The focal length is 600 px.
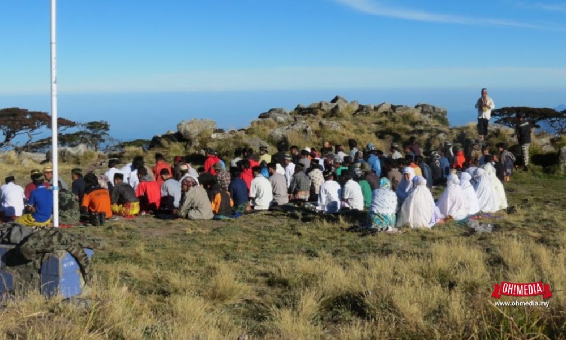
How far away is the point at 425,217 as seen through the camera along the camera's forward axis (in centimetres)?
1166

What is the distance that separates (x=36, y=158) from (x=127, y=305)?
73.7ft

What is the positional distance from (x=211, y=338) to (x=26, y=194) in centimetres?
896

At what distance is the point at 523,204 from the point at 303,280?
898 cm

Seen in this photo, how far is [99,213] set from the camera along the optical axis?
12141 mm

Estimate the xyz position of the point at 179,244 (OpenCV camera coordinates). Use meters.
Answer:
(-1.85, 1.33, 10.61)

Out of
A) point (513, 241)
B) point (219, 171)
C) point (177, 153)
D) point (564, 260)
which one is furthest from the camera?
point (177, 153)

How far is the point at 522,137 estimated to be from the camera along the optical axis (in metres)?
19.4

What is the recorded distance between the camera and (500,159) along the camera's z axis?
18219 millimetres

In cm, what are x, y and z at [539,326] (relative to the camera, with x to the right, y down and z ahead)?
(213, 129, 494)

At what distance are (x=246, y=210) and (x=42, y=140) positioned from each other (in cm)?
3428

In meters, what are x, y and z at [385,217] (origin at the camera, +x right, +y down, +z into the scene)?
(1.96, 0.91, 11.37)

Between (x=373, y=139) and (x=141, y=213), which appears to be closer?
(x=141, y=213)

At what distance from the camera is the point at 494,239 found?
10.3 m

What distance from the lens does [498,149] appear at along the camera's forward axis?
760 inches

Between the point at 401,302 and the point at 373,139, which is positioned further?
the point at 373,139

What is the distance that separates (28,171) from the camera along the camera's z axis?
22.3 meters

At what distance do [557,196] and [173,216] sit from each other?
33.2ft

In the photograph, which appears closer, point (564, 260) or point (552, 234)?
point (564, 260)

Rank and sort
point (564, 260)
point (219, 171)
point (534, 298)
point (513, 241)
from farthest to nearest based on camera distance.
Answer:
point (219, 171)
point (513, 241)
point (564, 260)
point (534, 298)

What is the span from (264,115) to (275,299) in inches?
957

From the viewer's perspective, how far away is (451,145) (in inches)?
778

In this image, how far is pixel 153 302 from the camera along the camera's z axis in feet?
23.0
